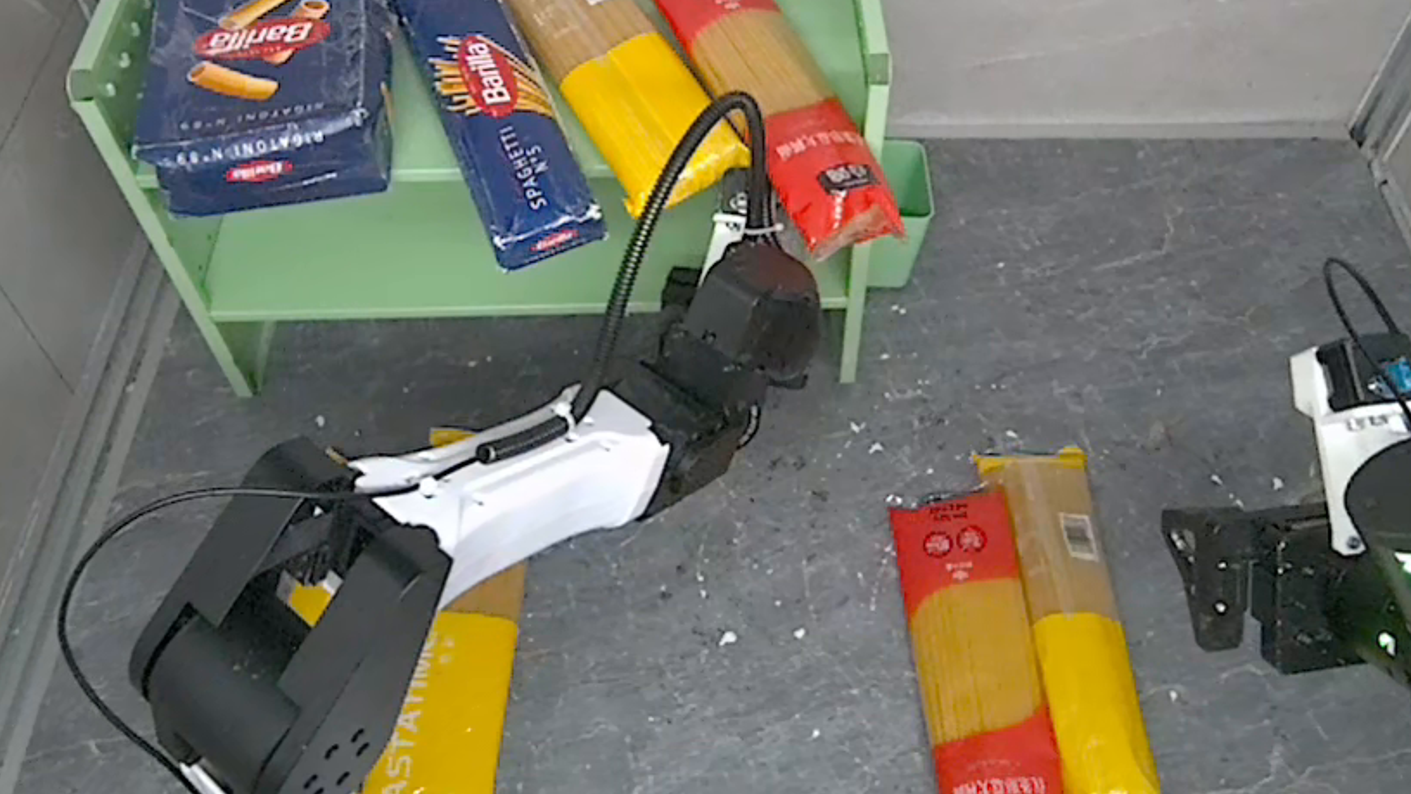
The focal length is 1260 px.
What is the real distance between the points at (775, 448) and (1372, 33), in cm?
69.3
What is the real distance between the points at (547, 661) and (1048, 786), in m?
0.352
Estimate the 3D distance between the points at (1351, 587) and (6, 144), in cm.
97.0
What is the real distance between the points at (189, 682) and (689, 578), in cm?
48.7
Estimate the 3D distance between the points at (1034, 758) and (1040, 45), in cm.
64.3
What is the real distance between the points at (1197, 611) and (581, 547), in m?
0.499
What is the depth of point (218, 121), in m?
0.773
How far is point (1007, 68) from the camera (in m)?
1.204
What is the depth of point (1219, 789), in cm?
84.7
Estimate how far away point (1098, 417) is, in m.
1.032
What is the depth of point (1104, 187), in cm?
118.7
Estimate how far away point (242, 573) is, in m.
0.502
